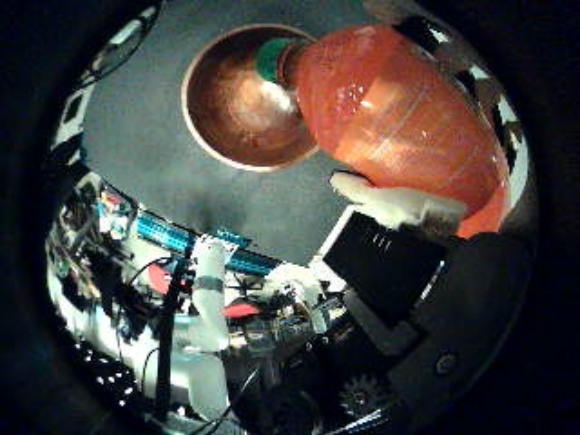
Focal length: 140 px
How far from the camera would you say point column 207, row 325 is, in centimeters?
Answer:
27.9cm
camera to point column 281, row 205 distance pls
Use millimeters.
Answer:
314mm
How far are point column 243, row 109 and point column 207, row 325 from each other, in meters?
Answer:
0.499m
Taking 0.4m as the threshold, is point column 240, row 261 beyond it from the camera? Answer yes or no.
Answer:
Yes
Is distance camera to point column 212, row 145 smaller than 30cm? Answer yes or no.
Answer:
Yes
